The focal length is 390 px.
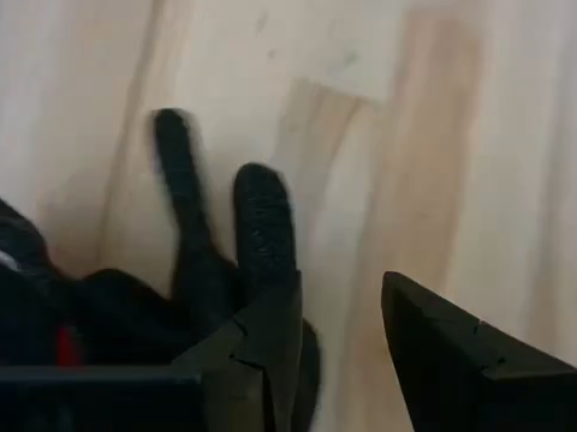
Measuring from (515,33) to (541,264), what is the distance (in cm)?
11.4

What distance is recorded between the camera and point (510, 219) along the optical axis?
0.18m

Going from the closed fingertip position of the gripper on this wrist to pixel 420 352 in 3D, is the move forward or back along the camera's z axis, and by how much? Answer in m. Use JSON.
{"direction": "back", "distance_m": 0.030}

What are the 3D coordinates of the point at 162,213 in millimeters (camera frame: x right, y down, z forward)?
(-50, -1, 157)

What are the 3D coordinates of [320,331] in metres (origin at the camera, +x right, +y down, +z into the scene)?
(0.014, 0.050, 0.167)

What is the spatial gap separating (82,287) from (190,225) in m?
0.04

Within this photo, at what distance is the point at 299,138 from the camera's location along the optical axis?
0.17 metres

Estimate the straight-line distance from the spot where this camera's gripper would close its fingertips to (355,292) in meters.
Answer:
0.06

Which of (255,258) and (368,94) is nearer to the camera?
(255,258)

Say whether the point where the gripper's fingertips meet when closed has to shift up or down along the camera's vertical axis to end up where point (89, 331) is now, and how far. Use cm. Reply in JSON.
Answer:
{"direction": "down", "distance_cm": 2.1}

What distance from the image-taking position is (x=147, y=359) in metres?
0.14

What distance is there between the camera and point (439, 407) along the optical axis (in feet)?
0.23

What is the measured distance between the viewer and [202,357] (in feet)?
0.20

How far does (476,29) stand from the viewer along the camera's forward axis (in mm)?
178

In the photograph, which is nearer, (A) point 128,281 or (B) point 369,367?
(A) point 128,281

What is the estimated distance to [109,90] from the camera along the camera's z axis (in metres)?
0.15

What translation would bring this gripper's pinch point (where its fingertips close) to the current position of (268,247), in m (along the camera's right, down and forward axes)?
(-0.023, -0.009, 0.031)

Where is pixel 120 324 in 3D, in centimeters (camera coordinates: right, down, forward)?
(-5.9, 3.9, 14.0)

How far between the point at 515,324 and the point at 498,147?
86mm

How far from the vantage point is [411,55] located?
0.17m

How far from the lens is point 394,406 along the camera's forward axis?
0.17m

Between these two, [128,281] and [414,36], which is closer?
[128,281]

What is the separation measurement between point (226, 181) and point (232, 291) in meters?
0.04

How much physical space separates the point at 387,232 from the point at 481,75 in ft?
0.29

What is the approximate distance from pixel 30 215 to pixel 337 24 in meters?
0.14
